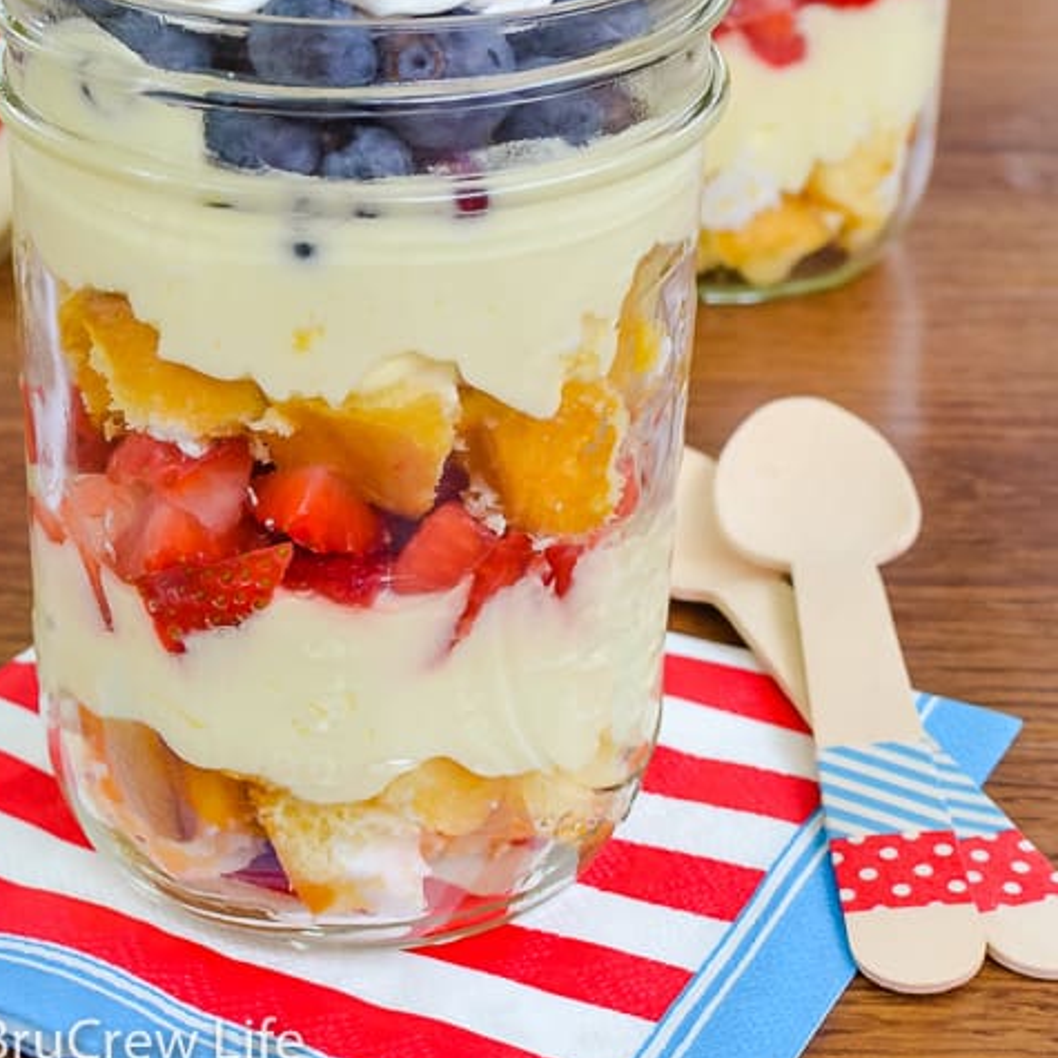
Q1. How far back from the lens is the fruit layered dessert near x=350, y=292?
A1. approximately 466 mm

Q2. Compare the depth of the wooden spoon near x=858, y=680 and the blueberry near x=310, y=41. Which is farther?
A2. the wooden spoon

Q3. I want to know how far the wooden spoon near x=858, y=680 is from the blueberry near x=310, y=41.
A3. approximately 144 mm

